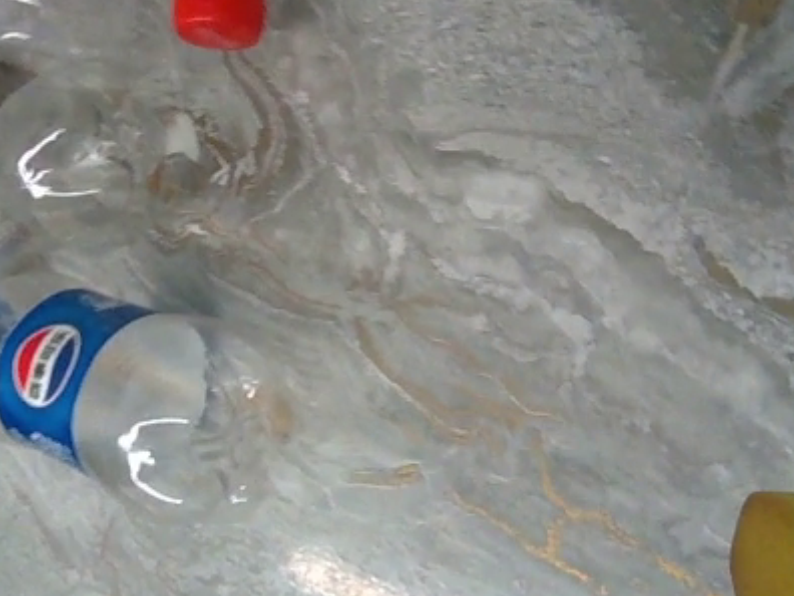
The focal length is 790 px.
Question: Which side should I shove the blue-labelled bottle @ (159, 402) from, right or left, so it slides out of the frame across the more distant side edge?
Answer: left

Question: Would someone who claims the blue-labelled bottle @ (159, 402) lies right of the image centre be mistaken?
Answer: yes

